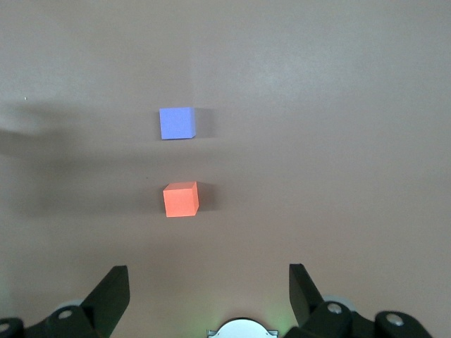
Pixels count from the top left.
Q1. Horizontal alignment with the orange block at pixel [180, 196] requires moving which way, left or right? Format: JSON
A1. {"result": "left"}

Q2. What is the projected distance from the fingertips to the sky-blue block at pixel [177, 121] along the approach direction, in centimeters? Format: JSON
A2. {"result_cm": 38.4}

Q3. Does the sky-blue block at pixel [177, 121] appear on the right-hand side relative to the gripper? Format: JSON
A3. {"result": false}

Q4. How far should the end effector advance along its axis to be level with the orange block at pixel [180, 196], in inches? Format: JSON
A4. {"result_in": 15.9}

